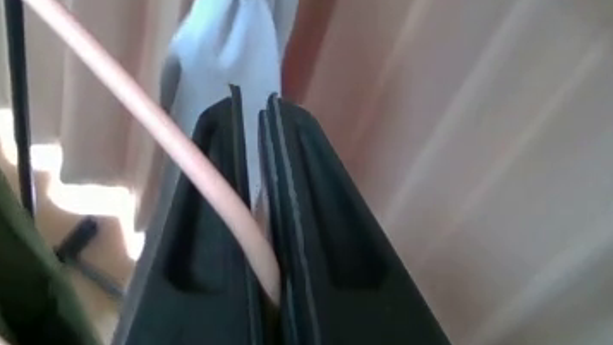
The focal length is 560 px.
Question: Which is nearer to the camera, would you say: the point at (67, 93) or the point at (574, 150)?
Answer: point at (574, 150)

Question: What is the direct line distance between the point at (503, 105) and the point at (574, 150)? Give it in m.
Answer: 0.098

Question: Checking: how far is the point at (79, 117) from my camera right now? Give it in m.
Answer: 0.920

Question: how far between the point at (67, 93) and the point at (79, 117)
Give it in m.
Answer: 0.056

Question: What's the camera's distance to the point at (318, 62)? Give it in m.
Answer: 0.701

